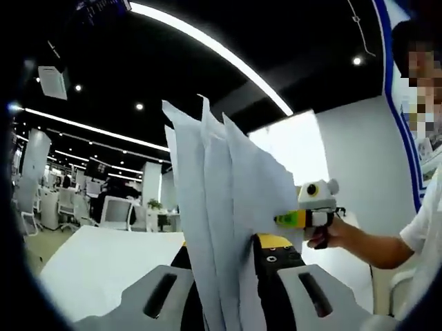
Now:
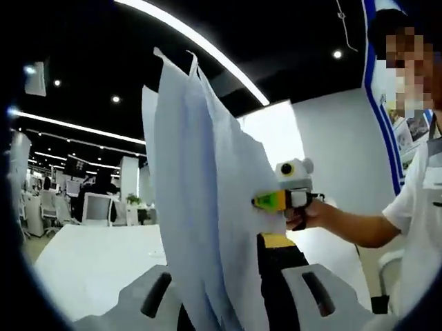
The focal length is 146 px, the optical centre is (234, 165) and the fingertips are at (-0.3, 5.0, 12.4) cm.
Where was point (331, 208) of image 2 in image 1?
[351, 228]
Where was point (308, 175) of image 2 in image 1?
[332, 196]
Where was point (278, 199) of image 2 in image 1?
[299, 218]
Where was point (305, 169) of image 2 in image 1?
[329, 191]
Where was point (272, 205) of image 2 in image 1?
[292, 223]
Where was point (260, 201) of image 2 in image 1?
[282, 219]
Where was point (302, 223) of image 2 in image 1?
[323, 242]
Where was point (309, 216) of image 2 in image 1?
[331, 235]
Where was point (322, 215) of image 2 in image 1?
[343, 236]
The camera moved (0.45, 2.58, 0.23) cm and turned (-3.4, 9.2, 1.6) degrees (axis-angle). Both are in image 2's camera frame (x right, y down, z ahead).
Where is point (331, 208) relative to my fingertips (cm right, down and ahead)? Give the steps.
Match in image 1: (351, 228)
Lens distortion: too large to triangulate
Estimated depth ~ 26.2 cm
Right of the camera ~ 21.6 cm
Down from the camera ~ 9.5 cm
From the fingertips = (right, down, depth) - fingertips = (21.6, 9.5, 26.2) - (-0.3, 5.0, 12.4) = (21.9, 4.5, 13.8) cm
Between the fingers? no
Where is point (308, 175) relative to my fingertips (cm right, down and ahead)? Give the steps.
Match in image 1: (332, 196)
Lens distortion: too large to triangulate
Estimated depth ~ 26.3 cm
Right of the camera ~ 14.7 cm
Down from the camera ~ 1.9 cm
From the fingertips = (right, down, depth) - fingertips = (14.7, 1.9, 26.3) - (-0.3, 5.0, 12.4) = (15.0, -3.1, 13.9) cm
Between the fingers? no
